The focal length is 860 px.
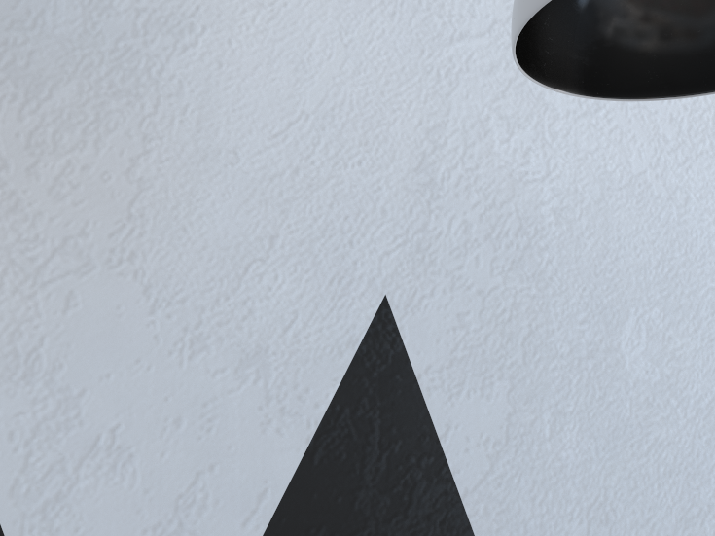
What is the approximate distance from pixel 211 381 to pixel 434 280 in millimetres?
182

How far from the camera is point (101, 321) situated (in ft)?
1.82

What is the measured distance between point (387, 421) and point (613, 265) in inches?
9.2

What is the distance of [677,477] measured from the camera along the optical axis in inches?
27.1

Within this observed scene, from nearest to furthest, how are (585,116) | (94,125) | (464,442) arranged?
(94,125), (464,442), (585,116)

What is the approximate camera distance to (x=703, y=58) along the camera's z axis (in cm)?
55

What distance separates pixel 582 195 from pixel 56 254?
1.33 feet

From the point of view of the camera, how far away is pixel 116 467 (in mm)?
546

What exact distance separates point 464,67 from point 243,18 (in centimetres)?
18

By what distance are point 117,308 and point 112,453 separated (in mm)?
93

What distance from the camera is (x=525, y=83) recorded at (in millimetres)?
697

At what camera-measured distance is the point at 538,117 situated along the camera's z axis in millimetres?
696

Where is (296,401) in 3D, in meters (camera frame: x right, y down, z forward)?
(-0.04, 0.09, 0.59)

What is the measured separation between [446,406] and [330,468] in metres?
0.10

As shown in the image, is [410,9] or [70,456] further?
[410,9]

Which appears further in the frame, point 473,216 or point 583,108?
point 583,108

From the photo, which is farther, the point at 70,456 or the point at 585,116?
the point at 585,116

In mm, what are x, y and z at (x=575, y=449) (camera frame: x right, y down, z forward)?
(167, 139, 661)

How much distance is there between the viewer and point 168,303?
57cm

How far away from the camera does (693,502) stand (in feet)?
2.27

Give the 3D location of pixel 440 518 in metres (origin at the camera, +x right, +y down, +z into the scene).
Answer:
(0.06, 0.18, 0.61)

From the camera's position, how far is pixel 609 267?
697 millimetres

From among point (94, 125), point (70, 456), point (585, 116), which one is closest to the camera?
point (70, 456)
